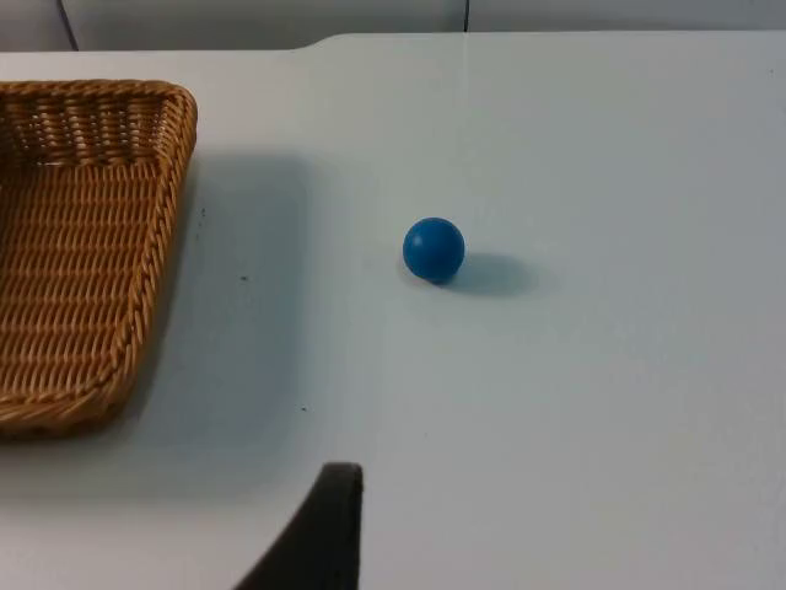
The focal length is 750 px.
- Compared to 0.86 inches, is the ball wider? Reply YES or NO.
- YES
- Please tell me the depth of the basket as seen from the camera.
- approximately 20.7 inches
